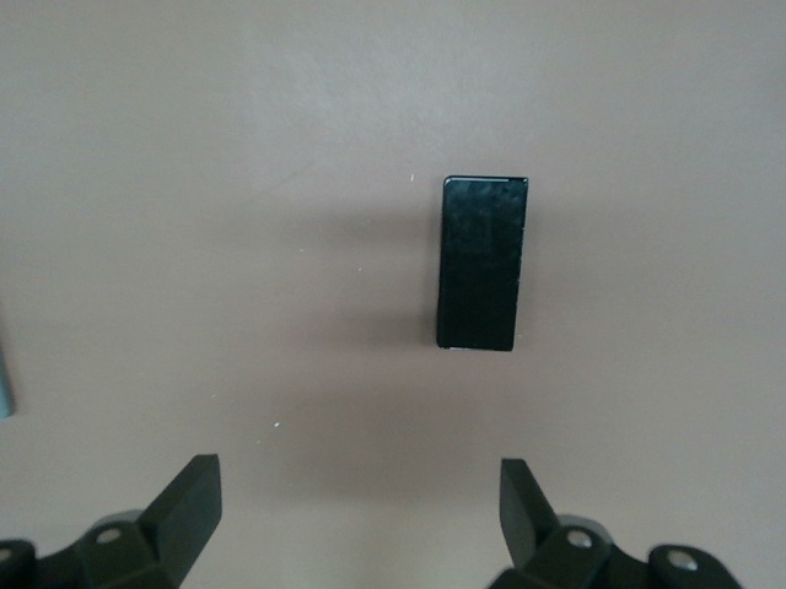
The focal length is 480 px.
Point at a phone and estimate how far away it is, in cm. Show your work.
Location: (484, 209)
Edge pixels: (477, 349), (486, 176)
Size in pixels = sqrt((486 - 477)^2 + (349 - 176)^2) = 173 px
Real size ≈ 15.7 cm
Distance = focal length * real size / size in pixels = 480 * 15.7 / 173 = 43.6 cm
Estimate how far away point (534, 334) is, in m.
0.451
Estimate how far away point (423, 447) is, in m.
0.487
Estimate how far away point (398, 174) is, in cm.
41.2
